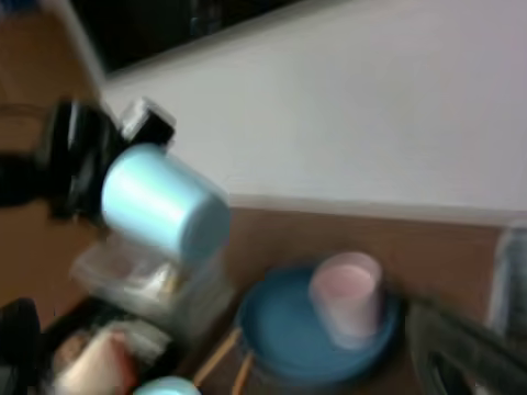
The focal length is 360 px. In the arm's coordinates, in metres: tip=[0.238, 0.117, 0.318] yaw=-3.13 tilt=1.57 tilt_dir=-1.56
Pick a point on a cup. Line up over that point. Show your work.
Cup: at (165, 207)
Where the gripper would land: below the image
Gap right in the image ~ -0.062 m
Gap up in the image ~ 0.168 m
Image right, in the arm's axes = (cos(yaw), sin(yaw)) = (cos(-3.13), sin(-3.13)) = (-1.000, -0.012)
Image up, in the arm's axes = (-sin(yaw), cos(yaw)) = (0.012, -1.000)
Move = gap right * image right + gap up * image up = -0.062 * (-1.000, -0.012) + 0.168 * (0.012, -1.000) = (0.064, -0.167) m
New position = tip + move = (0.238, 0.117) + (0.064, -0.167) = (0.302, -0.050) m
Distance to move = sqrt(0.064**2 + (-0.167)**2) = 0.179 m
Lined up before moving (within 0.02 m)? 0.179 >= 0.02, so no
